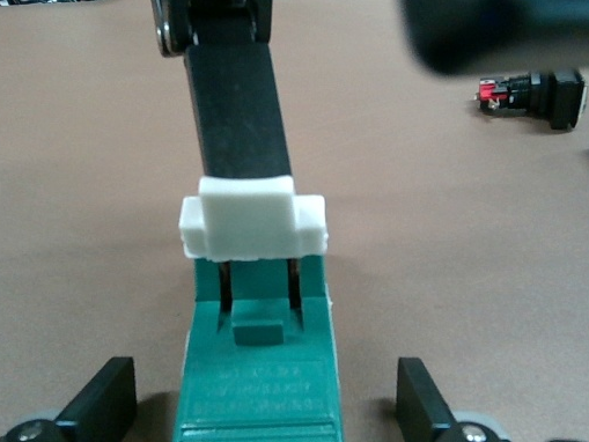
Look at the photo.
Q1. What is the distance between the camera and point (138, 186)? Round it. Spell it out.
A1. twenty-five centimetres

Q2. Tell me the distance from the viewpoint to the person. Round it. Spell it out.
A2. not in this picture

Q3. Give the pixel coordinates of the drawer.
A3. not in view

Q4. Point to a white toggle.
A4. (251, 221)

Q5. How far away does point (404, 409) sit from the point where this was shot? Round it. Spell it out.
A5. fourteen centimetres

